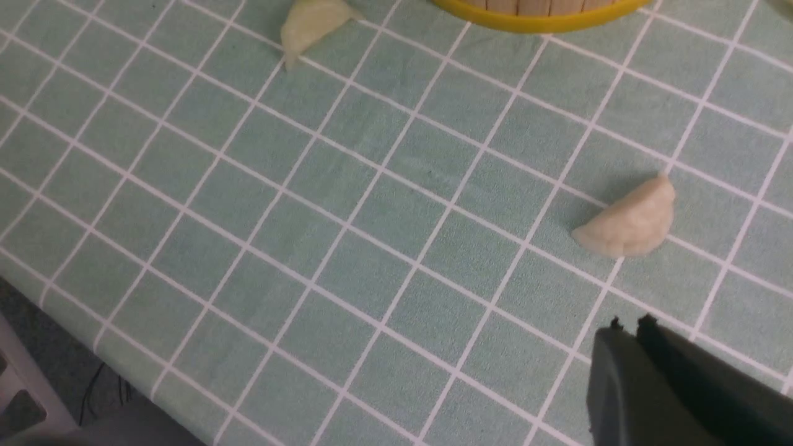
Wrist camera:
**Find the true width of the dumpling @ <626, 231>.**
1.3 in

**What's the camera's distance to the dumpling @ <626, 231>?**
11.2 in

